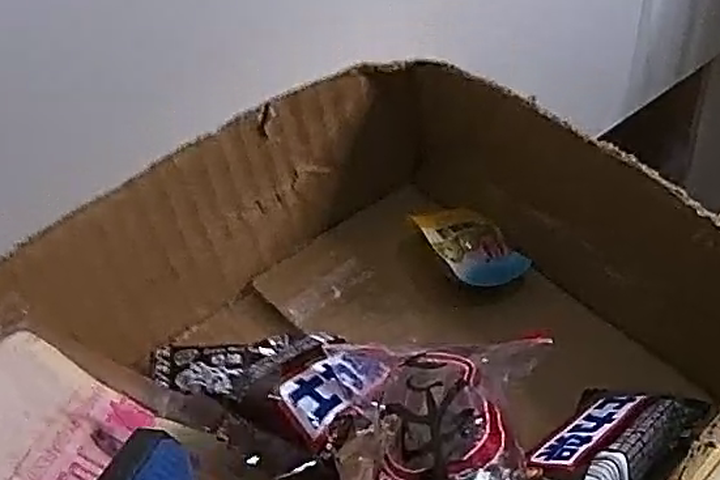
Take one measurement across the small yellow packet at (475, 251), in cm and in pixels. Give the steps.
True span ≈ 3.6 cm
Edges: (435, 210), (508, 286)
Apparent span = √((508 - 435)² + (286 - 210)²) = 105 px
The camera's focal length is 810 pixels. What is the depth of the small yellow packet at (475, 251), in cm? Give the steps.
Depth = focal length · true span / apparent span = 810 · 3.6 / 105 = 27.8 cm
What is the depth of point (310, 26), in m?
0.322
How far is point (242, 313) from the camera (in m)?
0.269
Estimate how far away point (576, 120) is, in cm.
52.1
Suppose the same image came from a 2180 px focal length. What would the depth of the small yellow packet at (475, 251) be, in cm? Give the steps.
Depth = focal length · true span / apparent span = 2180 · 3.6 / 105 = 74.7 cm
